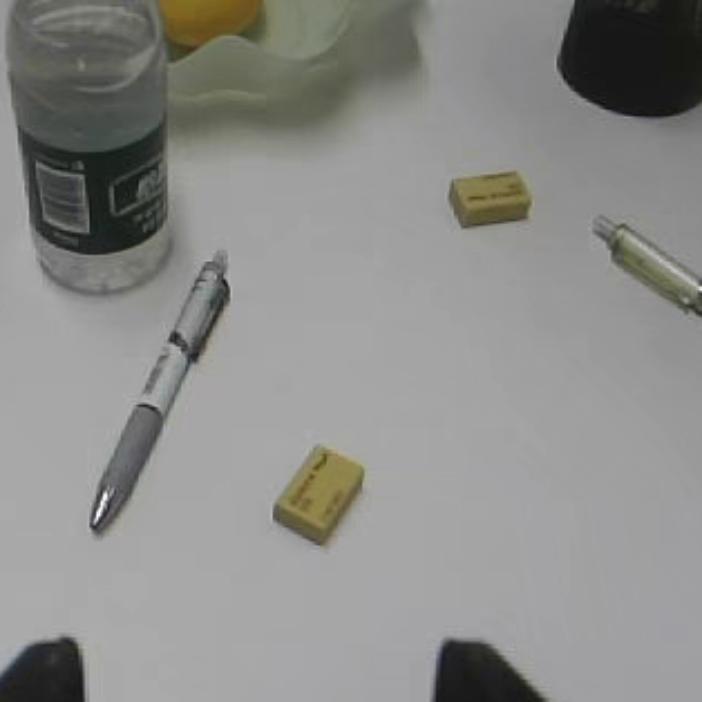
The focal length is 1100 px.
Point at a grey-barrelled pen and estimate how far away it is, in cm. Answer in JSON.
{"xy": [157, 392], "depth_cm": 43.0}
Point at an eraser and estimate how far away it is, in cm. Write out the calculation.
Position in the image: (320, 492)
Edge pixels: (295, 533), (343, 455)
Apparent size = √((343 - 295)² + (533 - 455)²) = 92 px
Real size ≈ 3.5 cm
Depth = focal length × real size / apparent size = 1100 × 3.5 / 92 = 41.8 cm
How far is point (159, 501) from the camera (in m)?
0.410
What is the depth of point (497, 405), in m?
0.441
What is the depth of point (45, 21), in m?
0.388
